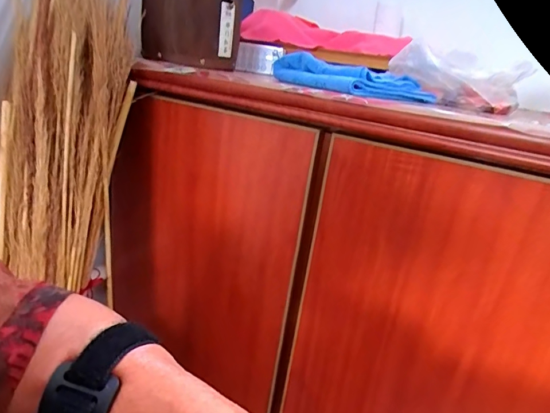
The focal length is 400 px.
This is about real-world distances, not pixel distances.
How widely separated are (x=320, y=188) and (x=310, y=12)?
766mm

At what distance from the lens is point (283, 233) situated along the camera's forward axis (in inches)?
22.64

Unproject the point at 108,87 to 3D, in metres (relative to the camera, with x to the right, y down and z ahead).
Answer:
(-0.224, -0.160, 0.529)

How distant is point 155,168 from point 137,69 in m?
0.159

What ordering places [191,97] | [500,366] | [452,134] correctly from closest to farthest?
[452,134]
[500,366]
[191,97]

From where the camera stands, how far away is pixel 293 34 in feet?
2.915

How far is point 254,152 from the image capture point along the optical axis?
558mm

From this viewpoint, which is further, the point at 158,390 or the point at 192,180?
the point at 192,180

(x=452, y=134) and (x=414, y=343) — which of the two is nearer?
(x=452, y=134)

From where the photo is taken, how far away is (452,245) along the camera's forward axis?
465 mm

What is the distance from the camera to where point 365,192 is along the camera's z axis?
49.1cm

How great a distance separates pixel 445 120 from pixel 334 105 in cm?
12.2

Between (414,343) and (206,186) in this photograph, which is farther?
(206,186)

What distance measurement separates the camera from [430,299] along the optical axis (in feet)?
1.618

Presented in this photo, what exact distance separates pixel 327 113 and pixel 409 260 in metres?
0.207

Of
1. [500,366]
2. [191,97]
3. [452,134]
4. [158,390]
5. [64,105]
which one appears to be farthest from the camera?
[191,97]

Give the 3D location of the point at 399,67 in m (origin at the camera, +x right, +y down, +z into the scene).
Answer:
(0.189, -0.212, 0.603)

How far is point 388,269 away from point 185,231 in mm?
330

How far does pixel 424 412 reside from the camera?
0.531 metres

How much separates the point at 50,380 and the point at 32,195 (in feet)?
1.282

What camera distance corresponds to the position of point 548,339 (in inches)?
17.34

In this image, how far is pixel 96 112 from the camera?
1.754 ft

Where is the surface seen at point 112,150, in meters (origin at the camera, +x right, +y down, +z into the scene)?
(-0.234, -0.080, 0.565)
